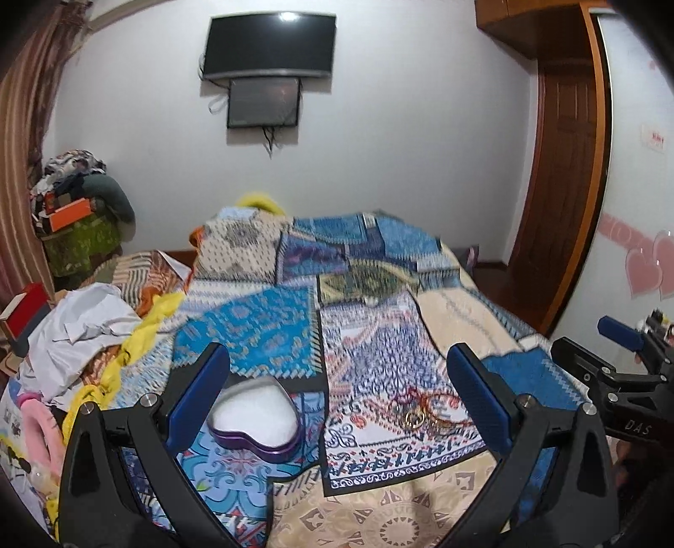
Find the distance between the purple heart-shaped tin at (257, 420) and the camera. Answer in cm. 22.7
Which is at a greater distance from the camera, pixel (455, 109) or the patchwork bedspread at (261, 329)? pixel (455, 109)
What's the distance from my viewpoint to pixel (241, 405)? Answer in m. 0.239
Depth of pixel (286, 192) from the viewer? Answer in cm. 147.7
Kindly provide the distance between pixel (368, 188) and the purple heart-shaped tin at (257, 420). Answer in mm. 1525
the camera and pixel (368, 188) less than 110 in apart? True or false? true
